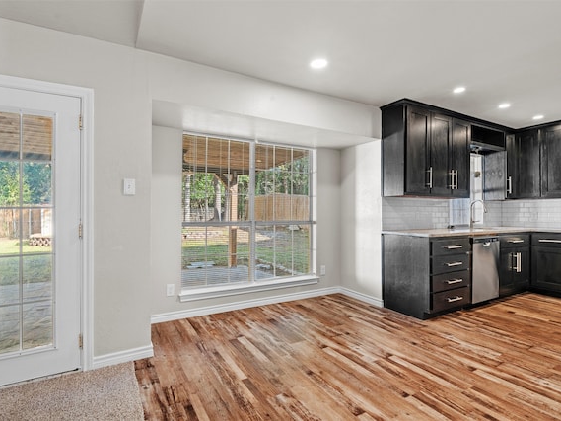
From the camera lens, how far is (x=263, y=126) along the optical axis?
331 centimetres

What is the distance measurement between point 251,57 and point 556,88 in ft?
10.4

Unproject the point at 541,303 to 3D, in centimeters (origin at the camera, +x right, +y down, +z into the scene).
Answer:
(336, 119, 418)

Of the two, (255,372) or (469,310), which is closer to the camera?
(255,372)

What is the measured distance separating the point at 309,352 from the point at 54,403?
5.83 feet

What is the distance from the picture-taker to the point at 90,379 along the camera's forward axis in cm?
214

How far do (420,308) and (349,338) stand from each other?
41.0 inches

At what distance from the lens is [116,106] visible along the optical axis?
2384 millimetres

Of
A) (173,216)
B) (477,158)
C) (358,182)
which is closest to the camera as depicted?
(173,216)

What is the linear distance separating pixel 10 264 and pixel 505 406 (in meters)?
3.29

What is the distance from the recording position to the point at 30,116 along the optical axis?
2.13m

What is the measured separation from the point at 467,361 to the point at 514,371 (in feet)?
0.95

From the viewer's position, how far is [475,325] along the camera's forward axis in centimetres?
330

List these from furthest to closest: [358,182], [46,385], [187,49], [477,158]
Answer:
[477,158] > [358,182] > [187,49] > [46,385]

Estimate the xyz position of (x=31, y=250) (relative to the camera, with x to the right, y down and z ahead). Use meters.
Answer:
(-1.74, 0.28, 2.14)

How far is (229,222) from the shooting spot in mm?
3762

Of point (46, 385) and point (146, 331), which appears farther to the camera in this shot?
point (146, 331)

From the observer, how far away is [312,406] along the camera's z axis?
1.91 metres

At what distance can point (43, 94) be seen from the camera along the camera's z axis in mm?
2153

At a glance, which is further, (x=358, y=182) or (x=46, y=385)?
(x=358, y=182)

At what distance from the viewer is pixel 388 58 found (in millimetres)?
2669

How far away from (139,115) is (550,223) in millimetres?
6040

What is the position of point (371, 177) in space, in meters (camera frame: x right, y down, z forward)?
(1.15, -0.42, 4.06)
